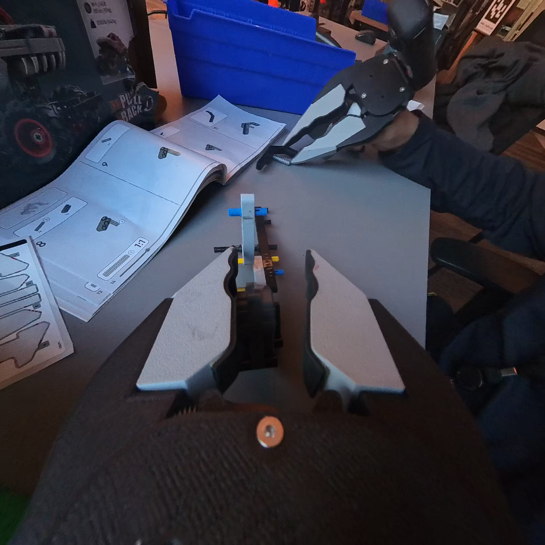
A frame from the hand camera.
Which is closer to the camera if you compare the surface at 403,307 and the surface at 18,256?

the surface at 18,256

Which is closer to the camera if you compare the surface at 423,18 and the surface at 378,91?

the surface at 423,18

Which is closer to the camera if you compare the surface at 251,277 and the surface at 483,20?

the surface at 251,277

In this picture, how far from the camera is the surface at 214,257?

20.9 cm

Report the point-to-point distance between the surface at 403,307 and the surface at 251,277.

15.0 cm

